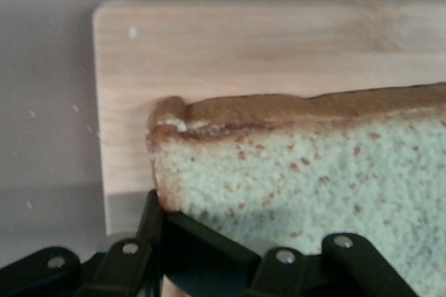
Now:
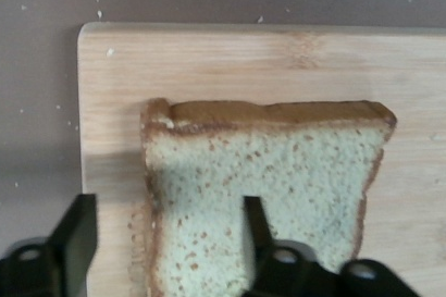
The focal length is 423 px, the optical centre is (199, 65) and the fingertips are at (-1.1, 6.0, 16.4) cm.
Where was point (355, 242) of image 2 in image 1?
out of view
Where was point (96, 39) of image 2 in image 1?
[116, 18]
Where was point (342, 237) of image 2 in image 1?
[435, 271]
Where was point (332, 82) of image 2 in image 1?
[420, 67]
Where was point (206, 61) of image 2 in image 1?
[254, 43]
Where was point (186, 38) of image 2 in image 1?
[228, 15]
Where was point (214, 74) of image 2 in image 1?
[265, 60]
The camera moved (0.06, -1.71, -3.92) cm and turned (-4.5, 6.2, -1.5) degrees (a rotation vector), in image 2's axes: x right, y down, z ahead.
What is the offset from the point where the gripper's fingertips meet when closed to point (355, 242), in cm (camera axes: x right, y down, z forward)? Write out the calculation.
Same point in image 1: out of view, so can't triangulate
Depth by eye ≈ 18.6 cm
Right of the camera = (x - centre x) · depth / focal length = (355 - 199) · 18.6 / 423 = 6.9 cm
Down from the camera = (y - centre y) · depth / focal length = (242 - 65) · 18.6 / 423 = 7.8 cm
Offset = (right, down, depth) - fingertips = (6.9, 7.8, 18.6) - (-1.1, 6.0, 16.4) = (8.0, 1.8, 2.2) cm
Between the fingers? no
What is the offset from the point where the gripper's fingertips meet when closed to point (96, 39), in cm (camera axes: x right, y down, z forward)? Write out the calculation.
Same point in image 1: (116, 18)
Lens distortion: small
With the camera's turn undone = (116, 18) rotated by (4.5, -6.2, 1.5) degrees = (68, -21)
Disparity in y = -21 - 39 = -60 px
Pixels from centre = -21 - 65 = -86 px
Depth = (focal length · move down - pixels from centre · move ahead) / disparity = (423 · (-1.71) - (-86) · (-3.92)) / (-60) = (-723.33 - 337.12) / (-60) = -1060.45 / (-60) = 17.7 cm
Right of the camera = (x - centre x) · depth / focal length = (96 - 199) · 17.7 / 423 = -4.3 cm
Down from the camera = (y - centre y) · depth / focal length = (39 - 65) · 17.7 / 423 = -1.1 cm
Offset = (right, down, depth) - fingertips = (-4.3, -1.1, 17.7) - (-1.1, 6.0, 16.4) = (-3.2, -7.1, 1.3) cm
Between the fingers? no
